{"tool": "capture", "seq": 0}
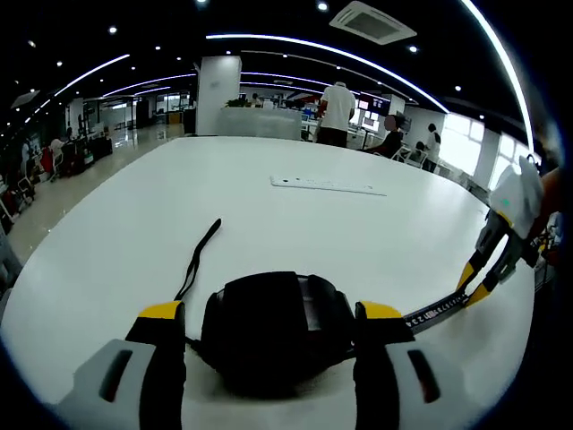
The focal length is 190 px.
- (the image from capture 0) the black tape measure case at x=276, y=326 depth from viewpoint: 6.3cm
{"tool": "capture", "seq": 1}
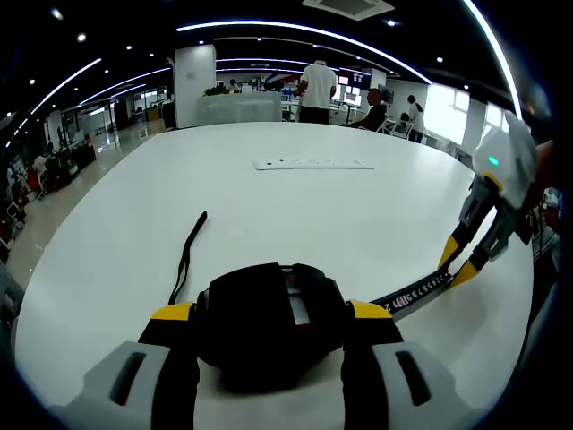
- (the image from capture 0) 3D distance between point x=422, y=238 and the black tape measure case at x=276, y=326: 33.7cm
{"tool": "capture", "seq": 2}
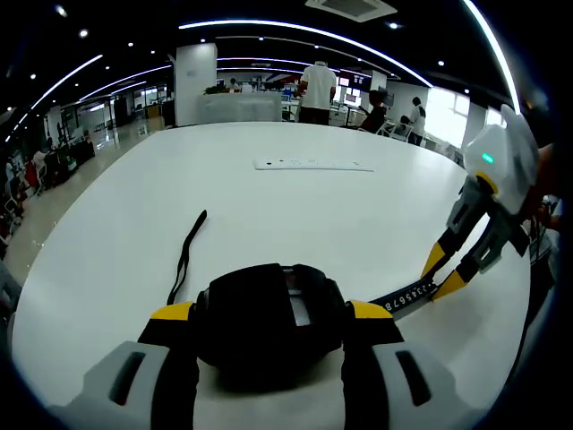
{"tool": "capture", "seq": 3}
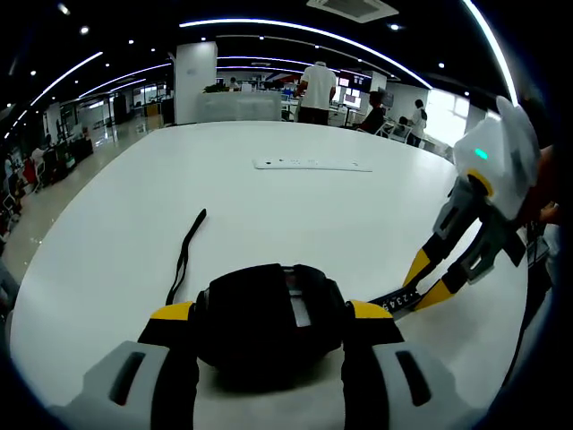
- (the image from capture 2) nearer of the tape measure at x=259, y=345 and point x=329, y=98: the tape measure at x=259, y=345
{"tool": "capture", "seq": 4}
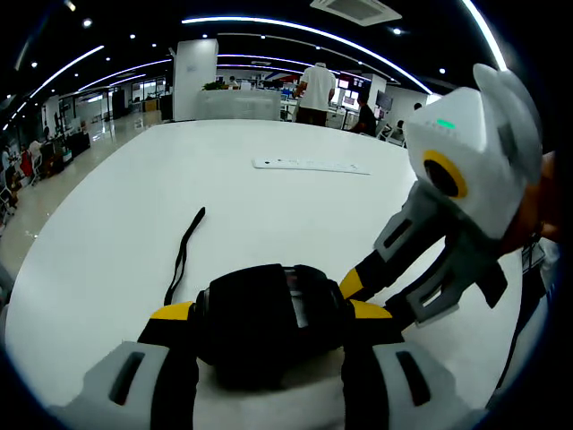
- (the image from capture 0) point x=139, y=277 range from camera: 14.7cm
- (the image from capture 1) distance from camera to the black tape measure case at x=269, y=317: 6.6cm
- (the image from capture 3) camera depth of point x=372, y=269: 18.9cm
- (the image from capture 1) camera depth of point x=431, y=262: 18.8cm
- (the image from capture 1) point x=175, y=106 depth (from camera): 425.4cm
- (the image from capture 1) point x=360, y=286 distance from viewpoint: 16.7cm
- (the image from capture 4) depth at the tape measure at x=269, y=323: 6.5cm
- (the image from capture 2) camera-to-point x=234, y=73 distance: 486.8cm
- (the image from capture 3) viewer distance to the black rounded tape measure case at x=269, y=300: 7.0cm
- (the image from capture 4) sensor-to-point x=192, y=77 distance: 395.9cm
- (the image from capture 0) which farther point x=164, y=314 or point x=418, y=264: point x=418, y=264
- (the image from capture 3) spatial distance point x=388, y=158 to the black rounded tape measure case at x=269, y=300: 72.3cm
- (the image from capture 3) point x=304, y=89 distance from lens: 229.9cm
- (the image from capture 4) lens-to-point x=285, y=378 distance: 10.0cm
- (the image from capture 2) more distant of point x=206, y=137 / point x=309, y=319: point x=206, y=137
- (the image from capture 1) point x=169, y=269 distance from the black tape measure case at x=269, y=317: 15.0cm
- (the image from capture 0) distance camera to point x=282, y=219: 27.2cm
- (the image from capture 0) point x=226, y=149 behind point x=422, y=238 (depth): 33.2cm
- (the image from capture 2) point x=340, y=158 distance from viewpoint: 47.9cm
